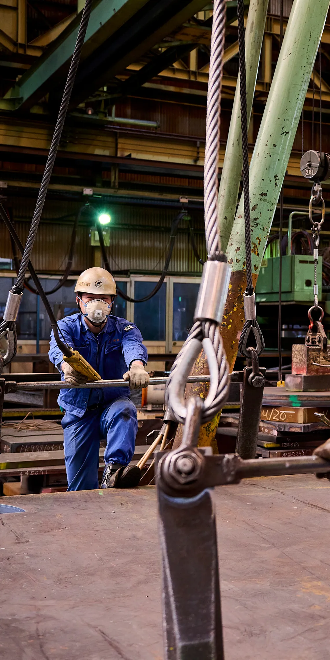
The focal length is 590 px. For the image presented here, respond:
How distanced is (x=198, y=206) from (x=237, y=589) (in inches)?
378

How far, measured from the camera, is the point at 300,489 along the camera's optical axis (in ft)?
8.95

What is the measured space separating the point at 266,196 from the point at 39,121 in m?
7.68

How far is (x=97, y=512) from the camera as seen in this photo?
2314 millimetres

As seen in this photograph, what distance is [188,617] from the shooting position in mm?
879

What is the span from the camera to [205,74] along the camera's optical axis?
11.3 meters

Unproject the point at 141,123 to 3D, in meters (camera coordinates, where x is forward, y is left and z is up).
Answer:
(10.17, 0.40, 3.57)

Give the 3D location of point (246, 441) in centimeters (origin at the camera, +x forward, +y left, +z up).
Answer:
(279, -38, -53)

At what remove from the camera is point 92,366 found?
379cm

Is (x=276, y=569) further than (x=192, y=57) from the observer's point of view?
No

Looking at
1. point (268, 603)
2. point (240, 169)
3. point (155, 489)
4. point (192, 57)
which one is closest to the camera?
point (268, 603)

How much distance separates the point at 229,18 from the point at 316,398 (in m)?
5.11

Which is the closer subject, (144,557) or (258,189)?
(144,557)

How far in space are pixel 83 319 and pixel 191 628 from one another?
302 cm

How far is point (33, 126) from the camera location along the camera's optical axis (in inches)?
392

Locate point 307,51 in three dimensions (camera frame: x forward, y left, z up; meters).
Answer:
(3.21, -0.78, 1.52)

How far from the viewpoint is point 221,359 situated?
3.14 feet

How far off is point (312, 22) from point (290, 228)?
239 inches

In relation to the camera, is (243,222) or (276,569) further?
(243,222)

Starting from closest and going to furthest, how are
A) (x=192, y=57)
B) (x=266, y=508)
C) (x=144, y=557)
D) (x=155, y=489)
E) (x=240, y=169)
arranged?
1. (x=144, y=557)
2. (x=266, y=508)
3. (x=155, y=489)
4. (x=240, y=169)
5. (x=192, y=57)

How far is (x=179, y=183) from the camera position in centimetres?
1205

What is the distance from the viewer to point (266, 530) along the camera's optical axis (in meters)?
2.12
